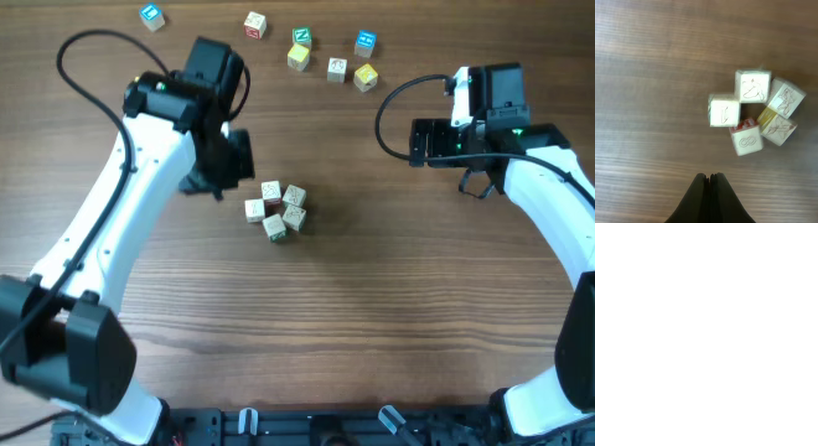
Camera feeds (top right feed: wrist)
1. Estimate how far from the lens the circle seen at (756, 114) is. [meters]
0.244
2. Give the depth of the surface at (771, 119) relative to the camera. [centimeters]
21.7
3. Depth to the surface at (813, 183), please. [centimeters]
28.5
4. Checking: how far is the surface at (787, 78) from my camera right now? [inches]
9.1
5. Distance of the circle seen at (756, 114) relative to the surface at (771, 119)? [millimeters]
29
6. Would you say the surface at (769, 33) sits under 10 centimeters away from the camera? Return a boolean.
False
